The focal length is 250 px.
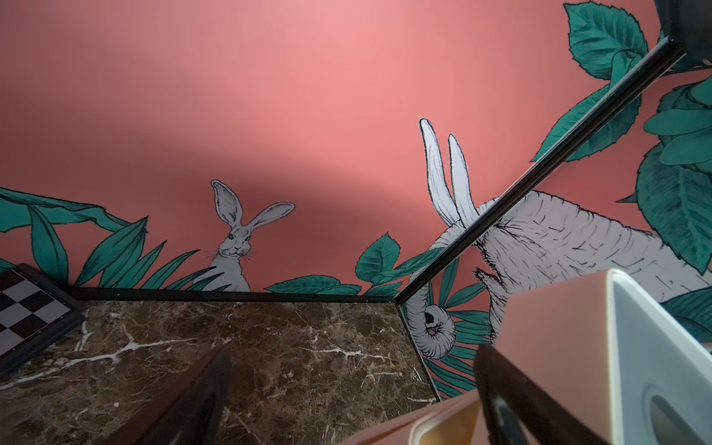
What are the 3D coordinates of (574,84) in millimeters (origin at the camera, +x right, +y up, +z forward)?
(516, 281, 569)

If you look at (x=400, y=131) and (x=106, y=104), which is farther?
(x=400, y=131)

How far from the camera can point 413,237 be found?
764 millimetres

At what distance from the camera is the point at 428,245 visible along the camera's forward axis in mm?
820

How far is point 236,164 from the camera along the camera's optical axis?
1.441 feet

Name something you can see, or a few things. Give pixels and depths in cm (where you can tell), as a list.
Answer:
- checkerboard case (23, 312)
- back wall (308, 97): 40.8 cm

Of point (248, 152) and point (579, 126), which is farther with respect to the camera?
point (579, 126)

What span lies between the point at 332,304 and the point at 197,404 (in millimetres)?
719

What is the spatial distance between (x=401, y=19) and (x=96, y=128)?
45.8cm

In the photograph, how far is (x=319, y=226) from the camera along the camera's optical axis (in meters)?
0.606

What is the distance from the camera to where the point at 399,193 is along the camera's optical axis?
62.2cm

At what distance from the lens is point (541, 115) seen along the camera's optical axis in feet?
1.968

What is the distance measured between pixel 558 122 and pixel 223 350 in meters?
0.832

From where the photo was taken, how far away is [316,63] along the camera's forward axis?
1.246 feet

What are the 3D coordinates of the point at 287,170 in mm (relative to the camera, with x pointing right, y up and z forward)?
(-121, 82, 482)

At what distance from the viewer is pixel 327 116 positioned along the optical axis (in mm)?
439

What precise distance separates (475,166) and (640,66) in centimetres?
39.9

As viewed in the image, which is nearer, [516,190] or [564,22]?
[564,22]
